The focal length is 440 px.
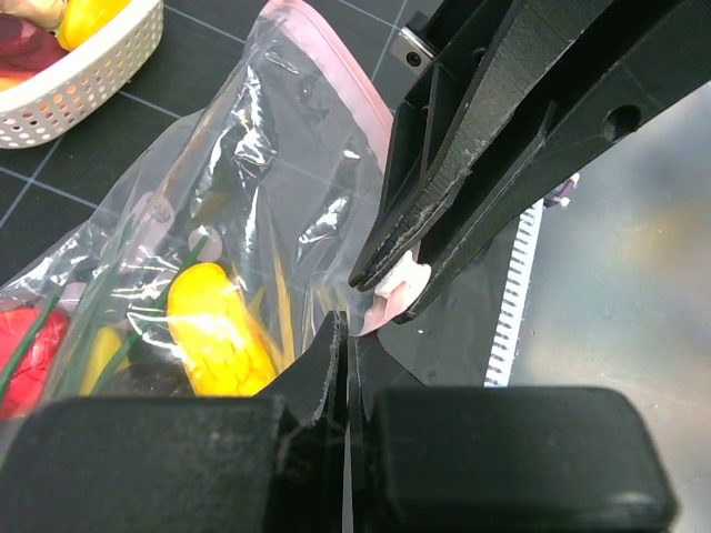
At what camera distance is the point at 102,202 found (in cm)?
34.3

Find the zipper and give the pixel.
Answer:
[349,77]

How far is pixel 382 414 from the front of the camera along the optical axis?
35 mm

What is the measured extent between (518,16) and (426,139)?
0.040 m

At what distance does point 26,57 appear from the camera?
334 millimetres

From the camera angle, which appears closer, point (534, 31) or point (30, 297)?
point (534, 31)

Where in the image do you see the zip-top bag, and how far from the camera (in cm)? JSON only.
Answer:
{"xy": [254, 167], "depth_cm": 34.9}

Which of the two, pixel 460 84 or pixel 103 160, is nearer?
pixel 460 84

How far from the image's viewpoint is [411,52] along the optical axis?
15.8 centimetres

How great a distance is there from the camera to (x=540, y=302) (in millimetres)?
417

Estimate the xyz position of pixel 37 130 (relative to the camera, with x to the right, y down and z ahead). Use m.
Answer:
(-0.234, -0.101, 0.316)

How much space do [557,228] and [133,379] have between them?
405 mm

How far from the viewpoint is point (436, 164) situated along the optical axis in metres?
0.118

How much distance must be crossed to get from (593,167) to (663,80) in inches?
16.82

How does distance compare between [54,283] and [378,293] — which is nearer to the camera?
[378,293]

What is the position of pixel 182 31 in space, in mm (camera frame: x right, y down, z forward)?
(-164, -224, 407)

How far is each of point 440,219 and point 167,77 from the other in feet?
1.193

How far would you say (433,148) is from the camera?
128 mm

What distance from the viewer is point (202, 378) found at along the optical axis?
279mm
